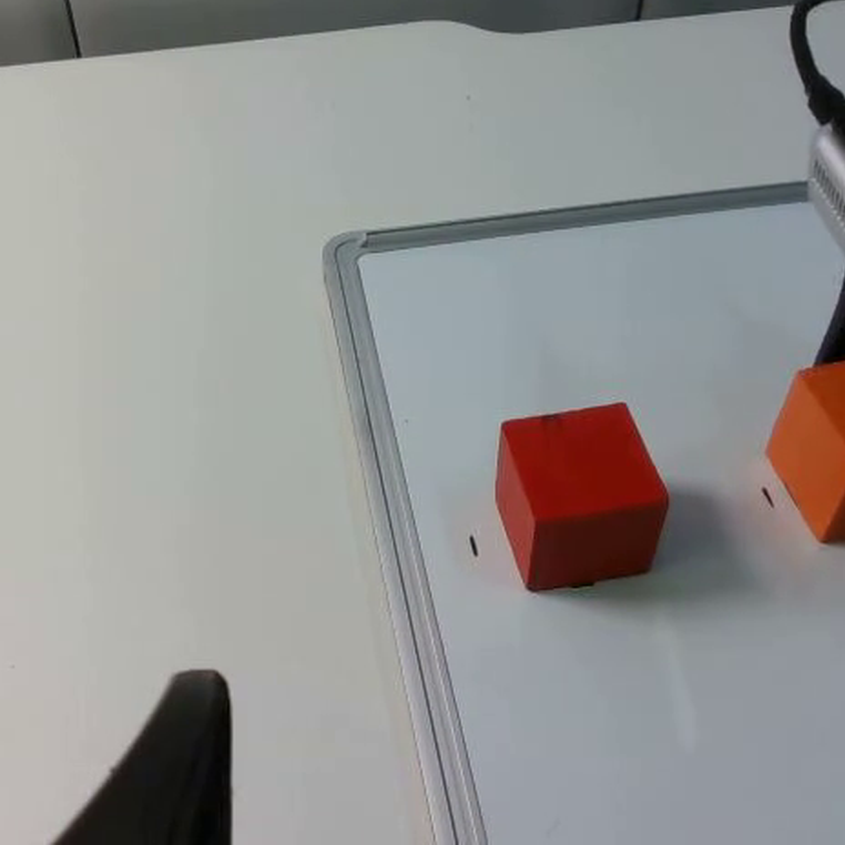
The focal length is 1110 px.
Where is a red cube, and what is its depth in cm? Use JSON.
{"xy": [580, 498], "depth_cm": 41.0}
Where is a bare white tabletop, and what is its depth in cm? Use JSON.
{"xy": [22, 427], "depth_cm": 52.6}
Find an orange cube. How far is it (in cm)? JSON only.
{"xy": [820, 448], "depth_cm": 44.2}
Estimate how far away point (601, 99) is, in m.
0.683
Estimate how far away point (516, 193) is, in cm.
62.6
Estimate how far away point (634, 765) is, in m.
0.399
